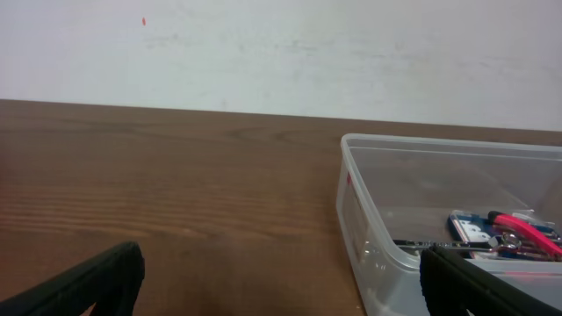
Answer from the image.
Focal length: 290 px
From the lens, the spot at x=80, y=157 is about 421 mm away.
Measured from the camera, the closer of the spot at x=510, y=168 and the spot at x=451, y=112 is the spot at x=510, y=168.
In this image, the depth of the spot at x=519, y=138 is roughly 609 mm.
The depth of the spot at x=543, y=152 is 358 mm.
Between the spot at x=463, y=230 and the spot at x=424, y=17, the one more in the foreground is the spot at x=463, y=230.
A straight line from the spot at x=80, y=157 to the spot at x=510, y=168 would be 602 mm long.
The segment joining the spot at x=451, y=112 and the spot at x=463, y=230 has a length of 370 mm.
